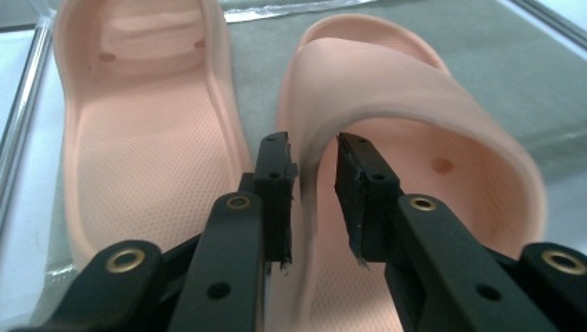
What's the length of the vector from pixel (150,29) to pixel (184,122) (millimeters)?
=> 116
Looking at this photo, is pixel (184,122) farther from the camera than pixel (150,29)?
=> no
Between pixel (20,105) and pixel (15,269), which is at greater depth?
=> pixel (20,105)
Pixel (571,60) nearer to the lens than pixel (216,166)?
=> no
depth of pixel (20,21)
Report lengths in millimeters.
=> 252
